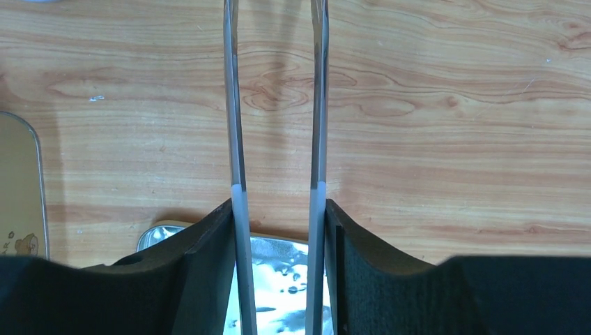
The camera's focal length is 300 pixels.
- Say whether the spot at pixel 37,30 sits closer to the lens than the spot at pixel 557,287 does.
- Nope
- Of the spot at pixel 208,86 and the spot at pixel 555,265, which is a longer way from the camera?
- The spot at pixel 208,86
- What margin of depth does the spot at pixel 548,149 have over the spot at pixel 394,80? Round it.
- 4cm
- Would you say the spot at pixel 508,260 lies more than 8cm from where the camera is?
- Nope
